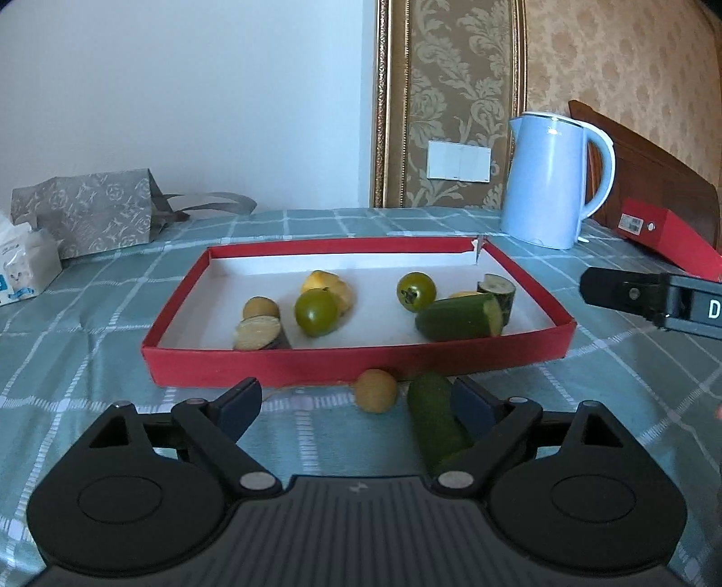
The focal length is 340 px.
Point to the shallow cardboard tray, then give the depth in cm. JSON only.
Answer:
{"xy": [357, 361], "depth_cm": 20.3}

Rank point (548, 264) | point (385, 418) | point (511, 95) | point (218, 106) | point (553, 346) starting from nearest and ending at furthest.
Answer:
point (385, 418)
point (553, 346)
point (548, 264)
point (218, 106)
point (511, 95)

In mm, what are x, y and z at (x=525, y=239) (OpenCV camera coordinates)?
(290, -107, 530)

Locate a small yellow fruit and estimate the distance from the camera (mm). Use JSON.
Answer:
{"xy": [376, 391], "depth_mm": 189}

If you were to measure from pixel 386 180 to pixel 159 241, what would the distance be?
0.48 m

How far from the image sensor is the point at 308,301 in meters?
0.25

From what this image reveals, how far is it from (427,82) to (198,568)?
2.690 ft

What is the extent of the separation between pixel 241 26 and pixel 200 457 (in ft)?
2.78

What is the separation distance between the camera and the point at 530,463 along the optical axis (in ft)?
0.20

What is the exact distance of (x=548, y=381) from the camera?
0.22m

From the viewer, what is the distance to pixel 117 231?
1.361ft

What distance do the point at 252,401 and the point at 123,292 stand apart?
30.5 centimetres

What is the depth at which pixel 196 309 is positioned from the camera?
284mm

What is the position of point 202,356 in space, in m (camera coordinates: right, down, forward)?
(-0.094, 0.034, 0.188)

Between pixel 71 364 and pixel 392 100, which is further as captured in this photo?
pixel 392 100

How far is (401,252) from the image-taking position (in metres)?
0.38

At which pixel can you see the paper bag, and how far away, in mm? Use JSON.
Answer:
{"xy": [90, 217], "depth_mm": 393}

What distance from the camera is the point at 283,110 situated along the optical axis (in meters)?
0.67

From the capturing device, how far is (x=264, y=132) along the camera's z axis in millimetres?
685

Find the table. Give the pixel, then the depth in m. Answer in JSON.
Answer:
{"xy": [90, 325], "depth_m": 0.254}

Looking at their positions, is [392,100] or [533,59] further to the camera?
[533,59]
